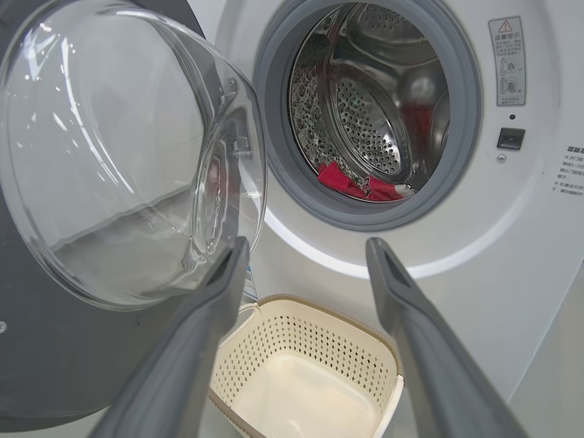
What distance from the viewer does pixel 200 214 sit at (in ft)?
0.900

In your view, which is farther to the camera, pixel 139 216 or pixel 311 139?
pixel 311 139

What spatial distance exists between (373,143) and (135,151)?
632 millimetres

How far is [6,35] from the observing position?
157 millimetres

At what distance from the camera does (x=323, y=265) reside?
503 millimetres

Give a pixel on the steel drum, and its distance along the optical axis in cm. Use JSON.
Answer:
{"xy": [369, 90], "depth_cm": 69.2}

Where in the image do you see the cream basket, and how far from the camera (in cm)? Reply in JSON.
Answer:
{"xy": [302, 396], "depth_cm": 52.9}

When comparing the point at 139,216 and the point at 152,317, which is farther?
the point at 152,317

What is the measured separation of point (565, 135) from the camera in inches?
9.68

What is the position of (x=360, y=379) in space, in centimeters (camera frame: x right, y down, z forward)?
(11.7, 27.6, 51.7)

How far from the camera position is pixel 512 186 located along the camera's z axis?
302 millimetres

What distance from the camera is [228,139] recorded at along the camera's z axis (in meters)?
0.294

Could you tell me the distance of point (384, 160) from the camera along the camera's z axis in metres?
0.750

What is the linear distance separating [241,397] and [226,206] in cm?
39.9

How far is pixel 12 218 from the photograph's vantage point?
165 millimetres

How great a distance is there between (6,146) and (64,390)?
0.540 feet

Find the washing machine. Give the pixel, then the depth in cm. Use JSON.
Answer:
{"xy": [521, 255], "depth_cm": 31.3}

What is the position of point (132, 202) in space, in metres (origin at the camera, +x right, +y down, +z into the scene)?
(-0.117, -0.012, 0.220)

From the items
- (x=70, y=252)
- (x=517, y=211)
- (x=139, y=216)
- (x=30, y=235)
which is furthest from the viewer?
(x=517, y=211)

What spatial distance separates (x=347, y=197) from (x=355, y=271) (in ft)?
0.400
